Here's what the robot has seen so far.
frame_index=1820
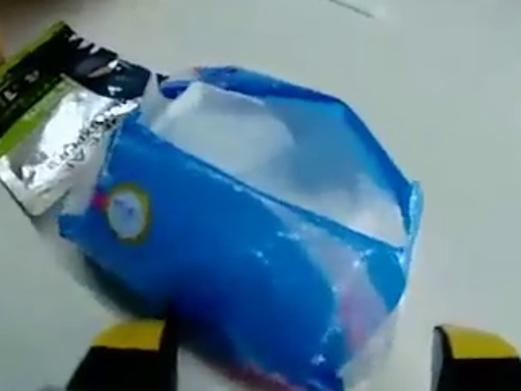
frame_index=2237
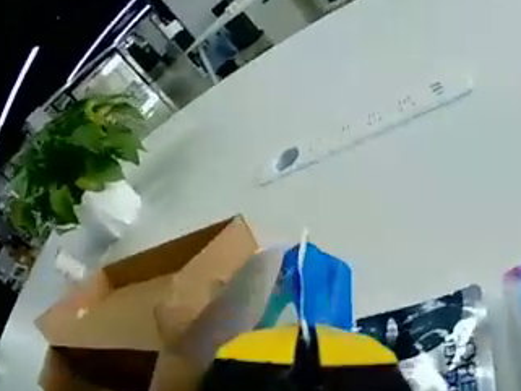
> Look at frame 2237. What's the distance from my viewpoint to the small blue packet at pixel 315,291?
The depth is 13.0 cm.
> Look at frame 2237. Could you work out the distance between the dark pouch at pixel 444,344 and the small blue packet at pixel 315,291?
Estimated: 11.4 cm.
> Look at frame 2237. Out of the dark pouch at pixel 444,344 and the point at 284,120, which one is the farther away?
The point at 284,120 is farther.
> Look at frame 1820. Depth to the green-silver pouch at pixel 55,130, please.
I'd say 17.6 cm.
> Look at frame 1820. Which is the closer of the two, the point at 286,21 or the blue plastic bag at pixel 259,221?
the blue plastic bag at pixel 259,221
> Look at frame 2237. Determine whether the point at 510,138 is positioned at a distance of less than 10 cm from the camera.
No
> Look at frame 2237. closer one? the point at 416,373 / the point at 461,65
The point at 416,373, I think.
